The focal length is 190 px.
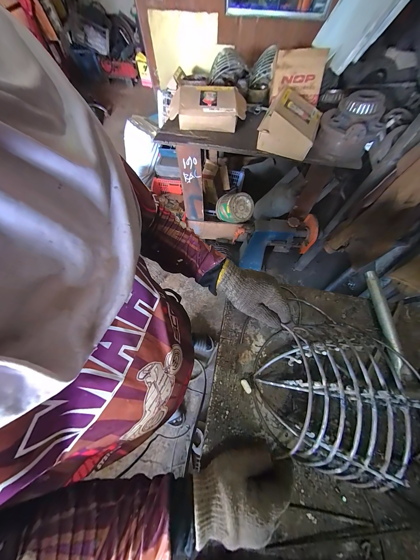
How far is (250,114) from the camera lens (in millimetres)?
1026

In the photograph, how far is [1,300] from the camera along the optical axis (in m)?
0.113

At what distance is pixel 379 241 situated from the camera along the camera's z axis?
82.6 centimetres

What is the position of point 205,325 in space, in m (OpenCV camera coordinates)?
(-0.028, 0.304, 1.282)

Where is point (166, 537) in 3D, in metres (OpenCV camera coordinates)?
(-0.050, 0.292, 0.217)

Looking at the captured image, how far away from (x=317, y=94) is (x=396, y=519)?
51.54 inches

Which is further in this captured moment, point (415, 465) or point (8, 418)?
point (415, 465)

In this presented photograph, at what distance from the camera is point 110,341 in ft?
0.696

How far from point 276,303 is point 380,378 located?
16.7cm

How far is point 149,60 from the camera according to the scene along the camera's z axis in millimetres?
1411

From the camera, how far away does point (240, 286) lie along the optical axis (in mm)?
349

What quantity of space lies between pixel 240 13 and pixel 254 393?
205.0 cm

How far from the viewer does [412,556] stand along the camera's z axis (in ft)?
0.896

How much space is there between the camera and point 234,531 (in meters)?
0.227

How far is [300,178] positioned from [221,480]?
125.0 centimetres

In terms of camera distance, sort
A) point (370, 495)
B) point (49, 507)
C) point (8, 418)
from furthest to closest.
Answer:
point (370, 495)
point (49, 507)
point (8, 418)

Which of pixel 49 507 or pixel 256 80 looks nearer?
pixel 49 507

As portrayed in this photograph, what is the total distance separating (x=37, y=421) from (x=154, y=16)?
208.3cm

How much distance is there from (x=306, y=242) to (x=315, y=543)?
111.4cm

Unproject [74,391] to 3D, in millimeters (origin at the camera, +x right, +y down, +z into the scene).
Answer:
(-132, 108, 185)

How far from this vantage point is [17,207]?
0.116m

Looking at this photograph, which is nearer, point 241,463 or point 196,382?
point 241,463

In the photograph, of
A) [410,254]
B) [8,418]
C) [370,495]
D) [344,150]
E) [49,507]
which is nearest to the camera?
[8,418]
